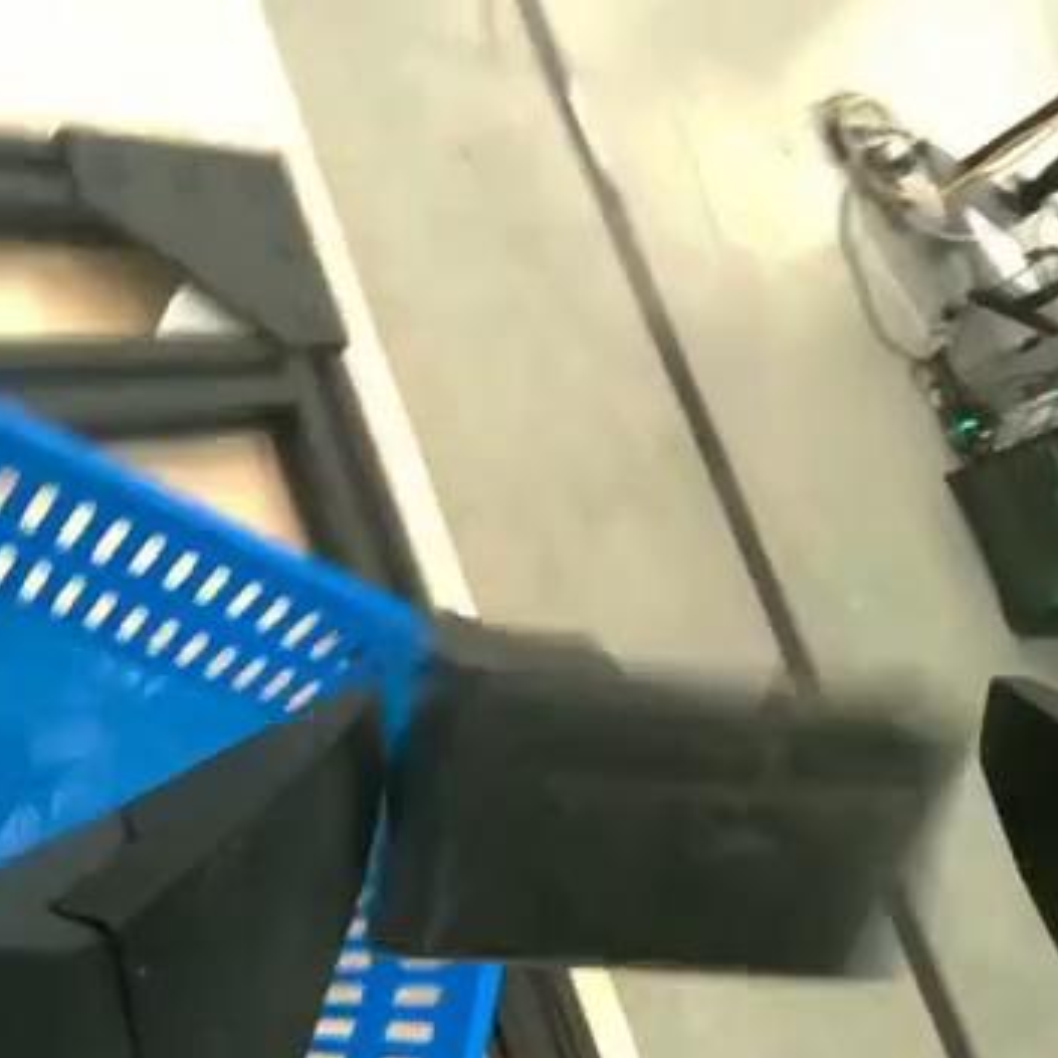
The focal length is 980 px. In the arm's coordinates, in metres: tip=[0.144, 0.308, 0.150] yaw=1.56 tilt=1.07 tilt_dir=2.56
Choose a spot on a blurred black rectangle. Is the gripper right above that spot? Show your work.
Blurred black rectangle: pixel (661, 821)
Where the gripper would land: (700, 723)
Offset right in the picture ≈ -0.013 m
Offset up in the picture ≈ -0.013 m
Picture right, in the arm's axes = (cos(yaw), sin(yaw)) = (cos(1.56), sin(1.56)) = (0.011, 1.000)
Picture up, in the arm's axes = (-sin(yaw), cos(yaw)) = (-1.000, 0.011)
Move = offset right × picture right + offset up × picture up = -0.013 × (0.011, 1.000) + (-0.013) × (-1.000, 0.011) = (0.013, -0.013) m
Target = tip + move = (0.144, 0.308) + (0.013, -0.013) = (0.157, 0.295) m
Length of the move = √(0.013² + (-0.013)²) = 0.018 m
Lined up (within 0.02 m)? 0.018 < 0.02, so yes
